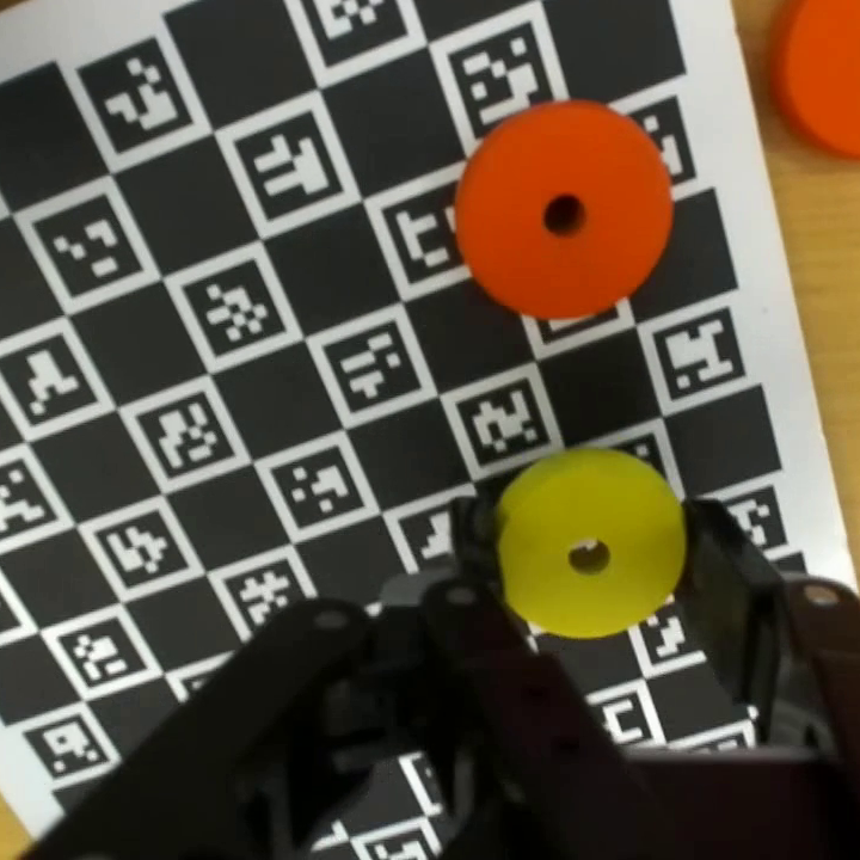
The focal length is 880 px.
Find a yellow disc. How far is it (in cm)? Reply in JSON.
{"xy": [588, 511], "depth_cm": 15.9}
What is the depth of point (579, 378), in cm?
17.1
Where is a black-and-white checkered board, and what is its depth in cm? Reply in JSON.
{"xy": [121, 372], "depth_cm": 17.0}
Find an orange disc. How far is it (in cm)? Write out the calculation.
Location: (566, 180)
Opposite edges: (564, 102), (564, 318)
Apparent size = 318 - 102 = 216 px
Physical size ≈ 3.6 cm
Distance from the camera = focal length × physical size / apparent size = 880 × 3.6 / 216 = 14.7 cm
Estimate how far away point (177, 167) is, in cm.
15.6
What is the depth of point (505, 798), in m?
0.086
